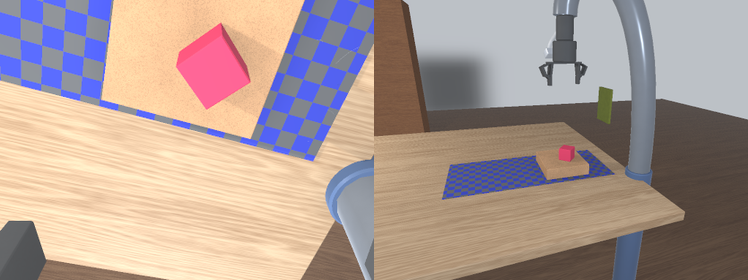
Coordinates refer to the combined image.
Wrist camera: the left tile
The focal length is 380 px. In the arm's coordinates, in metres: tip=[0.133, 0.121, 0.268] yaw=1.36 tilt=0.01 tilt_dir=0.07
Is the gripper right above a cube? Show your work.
Cube: at (213, 66)
Going straight down, the gripper lands at: (208, 48)
Error right in the image ≈ 0.003 m
Error up in the image ≈ -0.014 m
Image right, in the arm's axes = (cos(yaw), sin(yaw)) = (cos(1.36), sin(1.36)) = (0.209, 0.978)
Image up, in the arm's axes = (-sin(yaw), cos(yaw)) = (-0.978, 0.209)
Move = error right × image right + error up × image up = 0.003 × (0.209, 0.978) + (-0.014) × (-0.978, 0.209) = (0.014, 0.000) m
Target = tip + move = (0.133, 0.121) + (0.014, 0.000) = (0.147, 0.121) m
Length of the move = √(0.014² + 0.000²) = 0.014 m
Lined up (within 0.02 m)? 0.014 < 0.02, so yes
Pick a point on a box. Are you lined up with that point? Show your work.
Box: at (179, 22)
Going straight down, the gripper lands at: (208, 48)
Error right in the image ≈ -0.024 m
Error up in the image ≈ 0.008 m
Image right, in the arm's axes = (cos(yaw), sin(yaw)) = (cos(1.36), sin(1.36)) = (0.209, 0.978)
Image up, in the arm's axes = (-sin(yaw), cos(yaw)) = (-0.978, 0.209)
Move = error right × image right + error up × image up = -0.024 × (0.209, 0.978) + 0.008 × (-0.978, 0.209) = (-0.013, -0.022) m
Target = tip + move = (0.133, 0.121) + (-0.013, -0.022) = (0.120, 0.099) m
Length of the move = √((-0.013)² + (-0.022)²) = 0.026 m
Lined up (within 0.02 m)? 0.026 ≥ 0.02, so no
